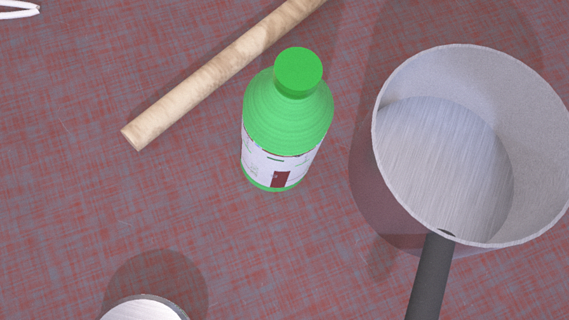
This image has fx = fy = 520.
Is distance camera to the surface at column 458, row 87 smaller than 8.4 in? Nope.
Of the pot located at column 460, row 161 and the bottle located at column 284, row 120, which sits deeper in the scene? The pot, by depth.
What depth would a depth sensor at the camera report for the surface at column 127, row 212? 17.9 in, roughly.
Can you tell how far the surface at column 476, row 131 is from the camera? Somewhere near 20.0 in.
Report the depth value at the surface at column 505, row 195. About 19.3 in from the camera.
